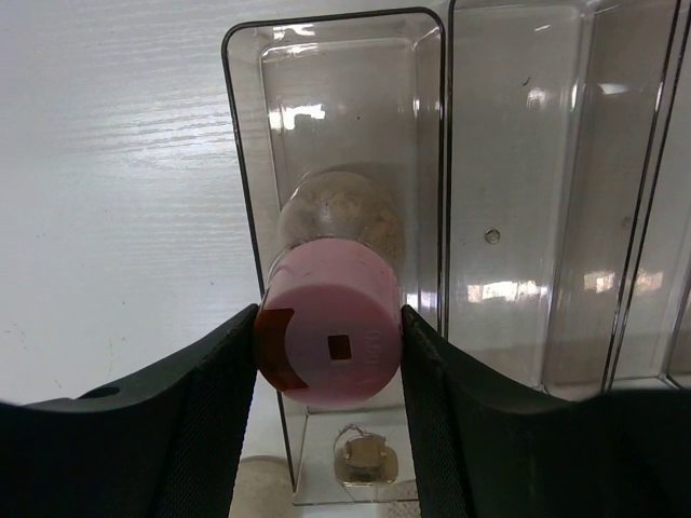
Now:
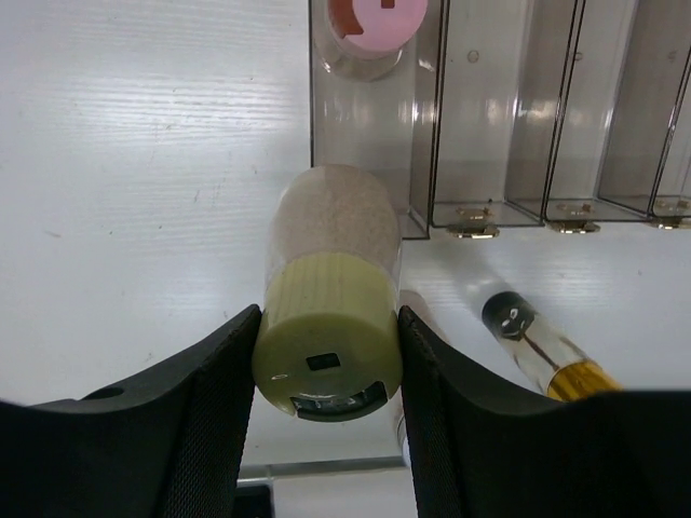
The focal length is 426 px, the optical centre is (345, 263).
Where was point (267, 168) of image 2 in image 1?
hidden
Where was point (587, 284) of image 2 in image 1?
hidden
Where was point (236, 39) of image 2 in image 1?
[190, 244]
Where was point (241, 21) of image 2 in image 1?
[192, 225]
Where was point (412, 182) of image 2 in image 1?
hidden
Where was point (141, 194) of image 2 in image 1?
hidden
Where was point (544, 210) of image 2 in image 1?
hidden
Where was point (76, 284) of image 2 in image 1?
hidden
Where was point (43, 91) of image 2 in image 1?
out of view
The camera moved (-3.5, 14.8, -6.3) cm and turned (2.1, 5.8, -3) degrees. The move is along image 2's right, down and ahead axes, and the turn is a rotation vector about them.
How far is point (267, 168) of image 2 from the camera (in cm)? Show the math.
Match in image 1: hidden, so can't triangulate
Depth ≈ 32.2 cm
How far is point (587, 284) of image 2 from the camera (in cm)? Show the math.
Match in image 1: hidden, so can't triangulate
Depth ≈ 38.3 cm
